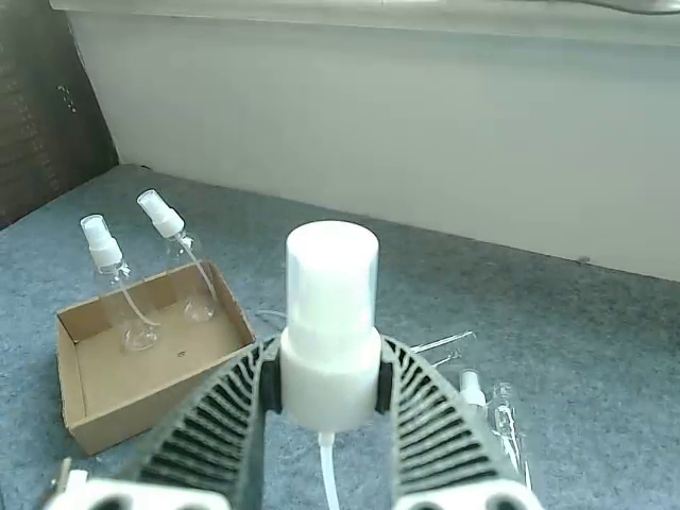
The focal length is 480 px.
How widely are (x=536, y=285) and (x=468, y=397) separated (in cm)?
17.8

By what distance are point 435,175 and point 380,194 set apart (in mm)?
78

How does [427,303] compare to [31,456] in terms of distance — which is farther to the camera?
[427,303]

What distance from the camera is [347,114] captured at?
0.55 metres

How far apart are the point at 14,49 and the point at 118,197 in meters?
0.23

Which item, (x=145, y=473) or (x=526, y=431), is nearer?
(x=145, y=473)

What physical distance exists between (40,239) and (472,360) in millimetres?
570

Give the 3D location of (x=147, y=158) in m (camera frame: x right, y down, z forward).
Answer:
(-0.322, -0.152, 0.756)

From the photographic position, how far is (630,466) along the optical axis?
354 millimetres

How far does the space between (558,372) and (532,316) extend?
68 mm

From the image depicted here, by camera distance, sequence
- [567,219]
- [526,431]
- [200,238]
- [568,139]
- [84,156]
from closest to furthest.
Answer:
[526,431]
[568,139]
[567,219]
[200,238]
[84,156]

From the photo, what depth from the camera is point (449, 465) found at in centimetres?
8.3

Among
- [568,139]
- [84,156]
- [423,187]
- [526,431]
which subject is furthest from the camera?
[84,156]

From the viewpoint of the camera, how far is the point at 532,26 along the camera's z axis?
390 mm

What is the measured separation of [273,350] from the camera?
118 mm

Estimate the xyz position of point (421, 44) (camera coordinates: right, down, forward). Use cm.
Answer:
(6.8, -20.5, 46.7)

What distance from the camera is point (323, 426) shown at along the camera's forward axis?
0.11 metres

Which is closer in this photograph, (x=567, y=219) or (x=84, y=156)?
(x=567, y=219)

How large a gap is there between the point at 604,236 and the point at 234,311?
38.9 cm

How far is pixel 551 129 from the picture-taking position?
463 mm

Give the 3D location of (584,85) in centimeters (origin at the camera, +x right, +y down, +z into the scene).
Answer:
(20.7, -15.1, 42.7)

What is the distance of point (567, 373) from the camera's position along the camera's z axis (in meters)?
0.42

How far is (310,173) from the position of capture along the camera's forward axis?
2.057ft
